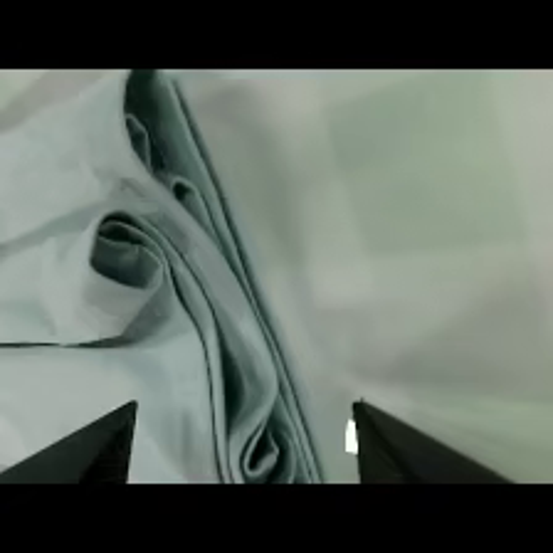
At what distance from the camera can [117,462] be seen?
0.174 metres

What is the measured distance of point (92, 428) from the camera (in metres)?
0.168

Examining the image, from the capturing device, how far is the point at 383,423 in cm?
17.3

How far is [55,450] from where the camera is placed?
0.149m

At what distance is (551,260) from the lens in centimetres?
14.1

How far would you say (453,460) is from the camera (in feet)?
0.474
